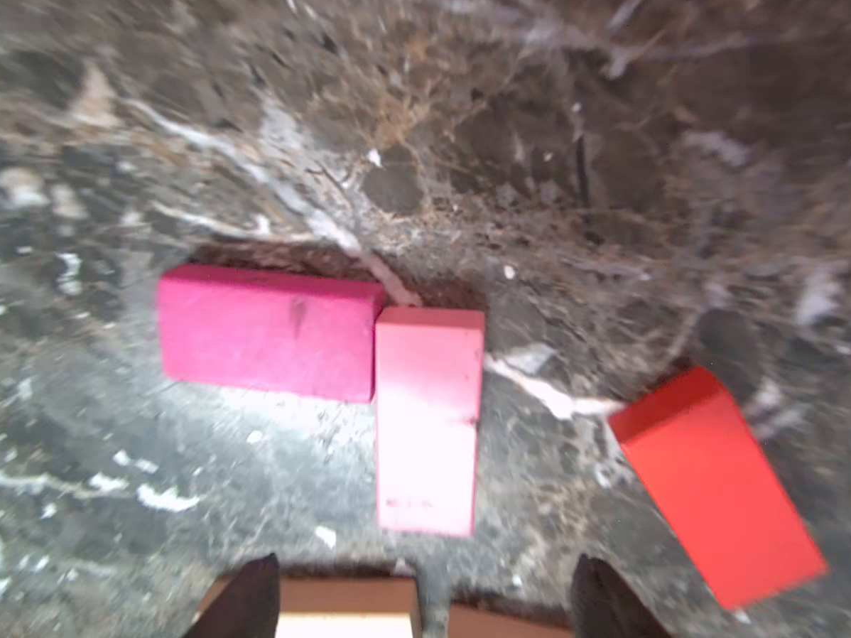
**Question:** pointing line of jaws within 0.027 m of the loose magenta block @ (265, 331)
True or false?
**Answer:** false

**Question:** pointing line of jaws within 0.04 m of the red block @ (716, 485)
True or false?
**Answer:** false

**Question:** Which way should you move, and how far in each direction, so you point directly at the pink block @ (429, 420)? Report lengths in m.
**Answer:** right by 0.001 and up by 0.004

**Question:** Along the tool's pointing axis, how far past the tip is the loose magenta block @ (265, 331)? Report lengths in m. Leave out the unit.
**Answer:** 0.050

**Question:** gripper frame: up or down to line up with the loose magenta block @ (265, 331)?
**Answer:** up

